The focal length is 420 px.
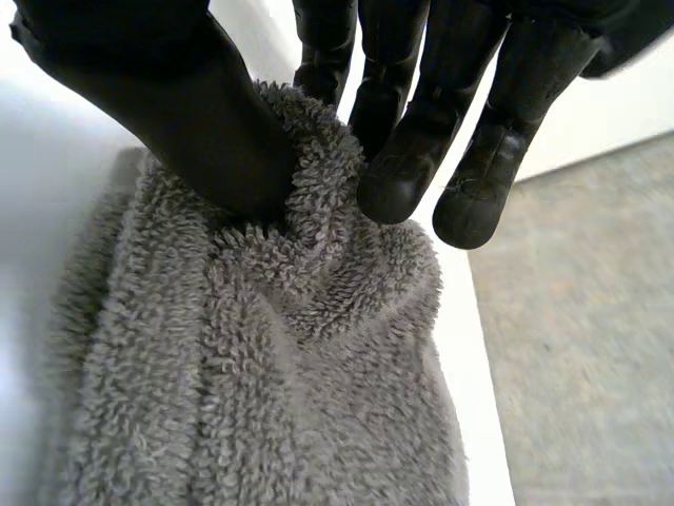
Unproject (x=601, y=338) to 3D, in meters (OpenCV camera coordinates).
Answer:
(0.429, 0.143, 0.657)

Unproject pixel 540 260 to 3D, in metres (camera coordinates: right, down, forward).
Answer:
(0.389, 0.021, 0.775)

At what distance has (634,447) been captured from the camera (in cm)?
57.1

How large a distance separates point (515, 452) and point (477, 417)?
0.111 metres

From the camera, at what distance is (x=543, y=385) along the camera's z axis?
66.7 cm

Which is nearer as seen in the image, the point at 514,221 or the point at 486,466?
the point at 486,466

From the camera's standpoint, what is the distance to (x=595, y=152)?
2.648ft

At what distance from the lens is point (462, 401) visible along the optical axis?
0.575 meters

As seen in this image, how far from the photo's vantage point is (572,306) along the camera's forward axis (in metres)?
0.704

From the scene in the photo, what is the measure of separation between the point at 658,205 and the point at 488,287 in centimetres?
31.9

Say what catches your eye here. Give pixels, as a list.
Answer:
- towel (264, 401)

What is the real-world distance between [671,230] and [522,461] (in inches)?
17.77

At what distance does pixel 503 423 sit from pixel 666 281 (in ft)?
1.117

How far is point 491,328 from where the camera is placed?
2.486 ft

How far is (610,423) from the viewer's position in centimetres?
59.7

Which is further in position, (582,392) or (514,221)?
(514,221)

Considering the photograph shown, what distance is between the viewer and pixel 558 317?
27.87 inches

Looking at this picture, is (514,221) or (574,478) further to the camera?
(514,221)
